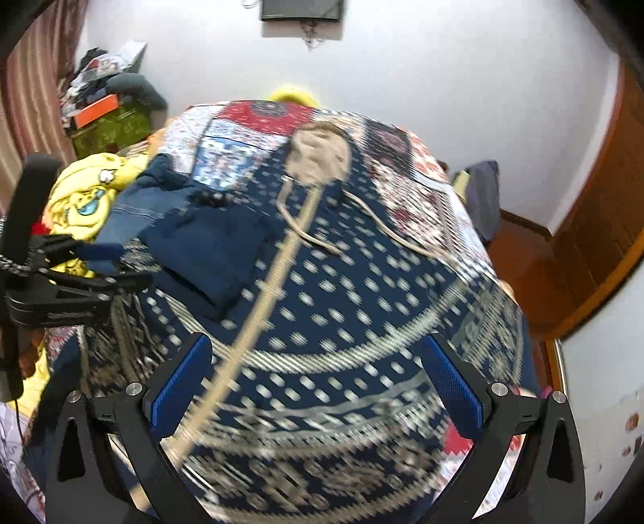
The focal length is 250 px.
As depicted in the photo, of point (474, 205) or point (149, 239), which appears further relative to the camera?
point (474, 205)

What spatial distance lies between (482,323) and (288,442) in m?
0.26

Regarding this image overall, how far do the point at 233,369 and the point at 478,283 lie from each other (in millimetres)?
320

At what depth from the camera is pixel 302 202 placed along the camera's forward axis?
335 millimetres

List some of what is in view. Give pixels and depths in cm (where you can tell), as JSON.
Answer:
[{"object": "patchwork quilt", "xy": [249, 125], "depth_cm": 52.1}, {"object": "large navy hooded garment", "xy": [354, 290], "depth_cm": 26.4}, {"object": "yellow garment", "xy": [85, 197]}, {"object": "wooden door", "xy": [603, 225]}]

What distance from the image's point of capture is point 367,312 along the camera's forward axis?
0.25 meters

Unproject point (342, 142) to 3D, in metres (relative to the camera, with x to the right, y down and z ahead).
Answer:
(0.056, -0.253, 0.454)

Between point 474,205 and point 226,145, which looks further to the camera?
point 474,205

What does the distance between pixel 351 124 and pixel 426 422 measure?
0.63m

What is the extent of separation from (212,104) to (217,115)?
90mm

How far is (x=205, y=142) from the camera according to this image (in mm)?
460

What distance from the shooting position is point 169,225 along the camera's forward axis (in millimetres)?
328

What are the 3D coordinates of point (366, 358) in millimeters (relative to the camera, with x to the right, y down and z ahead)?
(49, 87, 223)

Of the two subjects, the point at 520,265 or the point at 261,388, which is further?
the point at 520,265

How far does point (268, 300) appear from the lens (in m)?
0.25

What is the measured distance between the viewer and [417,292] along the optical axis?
267mm

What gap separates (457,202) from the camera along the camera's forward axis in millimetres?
492

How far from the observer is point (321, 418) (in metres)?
0.18
